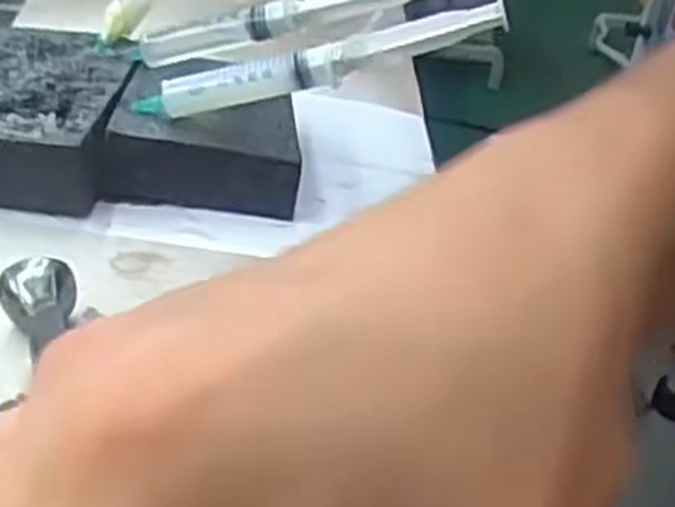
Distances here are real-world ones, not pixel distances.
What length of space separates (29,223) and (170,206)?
63mm

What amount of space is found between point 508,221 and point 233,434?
6.0cm

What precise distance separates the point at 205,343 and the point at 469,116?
2485mm

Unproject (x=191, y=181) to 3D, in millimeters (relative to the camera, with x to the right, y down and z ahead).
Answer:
(-66, -31, 445)

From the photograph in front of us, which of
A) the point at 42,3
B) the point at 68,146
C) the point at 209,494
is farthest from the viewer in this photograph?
the point at 42,3

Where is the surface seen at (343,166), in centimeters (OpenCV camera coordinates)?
(0.3, -4.3, 50.5)

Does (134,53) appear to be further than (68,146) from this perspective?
Yes

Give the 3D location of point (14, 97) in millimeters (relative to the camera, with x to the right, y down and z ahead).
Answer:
(-148, -70, 456)

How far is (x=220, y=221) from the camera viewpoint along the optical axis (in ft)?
1.468

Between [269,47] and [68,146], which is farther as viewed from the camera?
[269,47]

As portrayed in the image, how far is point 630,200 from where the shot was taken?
6.66 inches

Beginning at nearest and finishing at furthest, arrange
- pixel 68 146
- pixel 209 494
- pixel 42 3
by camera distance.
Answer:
pixel 209 494 → pixel 68 146 → pixel 42 3

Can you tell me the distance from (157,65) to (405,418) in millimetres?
389

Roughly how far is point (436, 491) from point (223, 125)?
0.327m

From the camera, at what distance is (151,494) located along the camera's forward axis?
122mm

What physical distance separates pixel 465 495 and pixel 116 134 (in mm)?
332

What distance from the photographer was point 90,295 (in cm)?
38.6

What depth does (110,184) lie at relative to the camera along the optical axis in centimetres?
43.9

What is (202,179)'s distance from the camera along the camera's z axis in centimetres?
44.4

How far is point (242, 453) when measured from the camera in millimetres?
125

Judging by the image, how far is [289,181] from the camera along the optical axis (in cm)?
44.6

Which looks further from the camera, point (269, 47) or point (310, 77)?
point (269, 47)

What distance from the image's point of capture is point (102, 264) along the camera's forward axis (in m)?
0.408
